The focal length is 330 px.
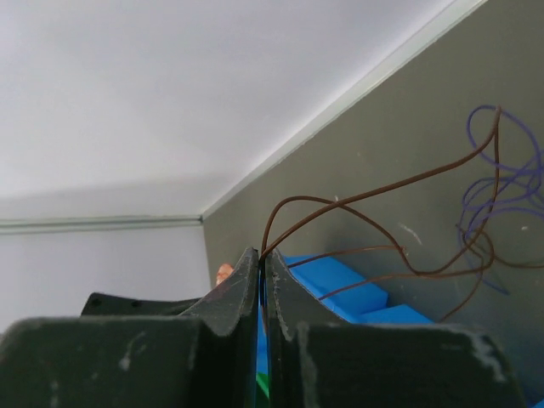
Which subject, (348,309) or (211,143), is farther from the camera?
(211,143)

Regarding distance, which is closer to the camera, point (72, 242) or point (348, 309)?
point (348, 309)

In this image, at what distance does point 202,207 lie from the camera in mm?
966

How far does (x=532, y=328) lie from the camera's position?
30.3 cm

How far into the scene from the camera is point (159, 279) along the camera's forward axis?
0.950m

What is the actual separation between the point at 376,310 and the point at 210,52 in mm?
378

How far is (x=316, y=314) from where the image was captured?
75 mm

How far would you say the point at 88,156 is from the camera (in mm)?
581

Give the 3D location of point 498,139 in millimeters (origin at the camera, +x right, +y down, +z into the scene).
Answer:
(224, -66, 325)

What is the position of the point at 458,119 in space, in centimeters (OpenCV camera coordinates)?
(20.3, -9.5, 35.8)

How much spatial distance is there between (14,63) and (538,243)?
0.563 meters

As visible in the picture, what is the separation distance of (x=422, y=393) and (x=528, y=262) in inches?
14.06

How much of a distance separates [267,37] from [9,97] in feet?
1.076

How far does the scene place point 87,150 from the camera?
1.832ft

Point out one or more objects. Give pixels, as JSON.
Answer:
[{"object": "brown cable", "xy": [382, 189]}, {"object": "purple cable", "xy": [510, 182]}]

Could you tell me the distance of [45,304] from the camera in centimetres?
79.6

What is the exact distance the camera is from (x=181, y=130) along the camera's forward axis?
1.809 feet
